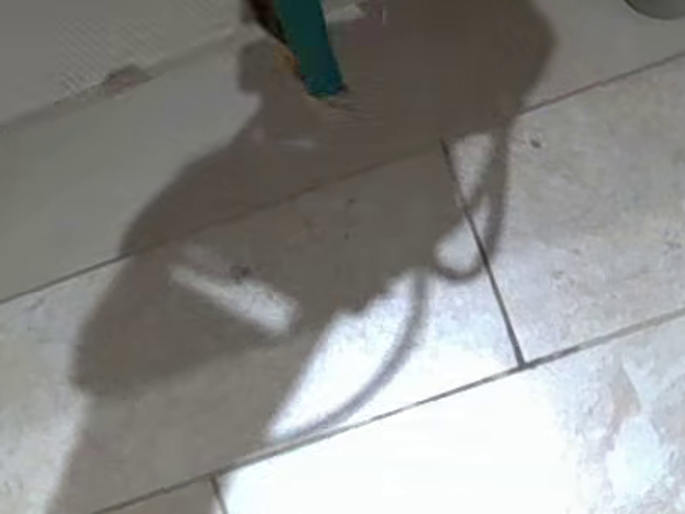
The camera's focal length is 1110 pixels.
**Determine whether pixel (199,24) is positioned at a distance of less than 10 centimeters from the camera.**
No

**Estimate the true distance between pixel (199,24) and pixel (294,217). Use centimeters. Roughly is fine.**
About 43 centimeters

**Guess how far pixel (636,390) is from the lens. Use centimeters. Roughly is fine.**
About 68 centimeters

